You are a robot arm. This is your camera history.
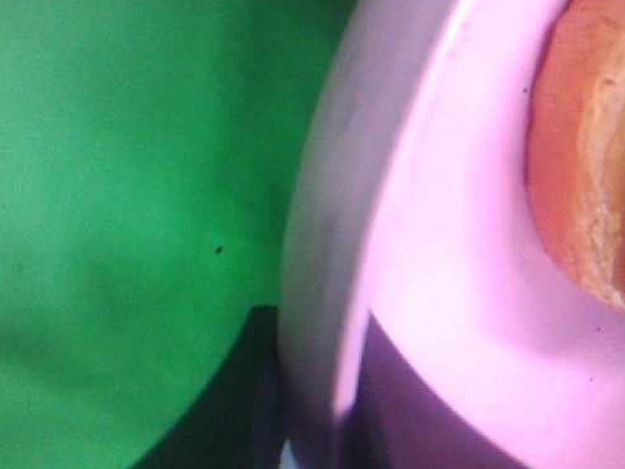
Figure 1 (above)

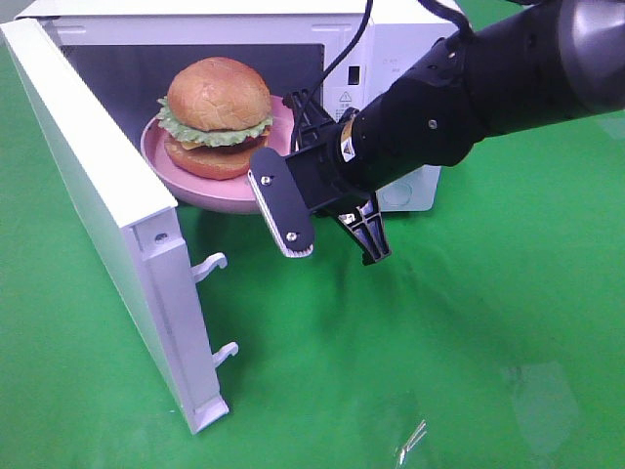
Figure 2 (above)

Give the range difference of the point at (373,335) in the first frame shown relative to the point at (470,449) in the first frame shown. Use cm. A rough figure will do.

3 centimetres.

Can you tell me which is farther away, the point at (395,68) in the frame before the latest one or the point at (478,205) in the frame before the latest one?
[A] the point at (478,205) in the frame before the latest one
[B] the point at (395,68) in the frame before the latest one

A

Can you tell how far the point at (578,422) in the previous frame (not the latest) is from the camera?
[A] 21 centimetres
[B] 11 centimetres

A

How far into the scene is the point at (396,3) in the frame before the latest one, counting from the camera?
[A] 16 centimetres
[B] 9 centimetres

B

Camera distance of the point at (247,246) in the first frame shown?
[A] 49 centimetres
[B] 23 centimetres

B

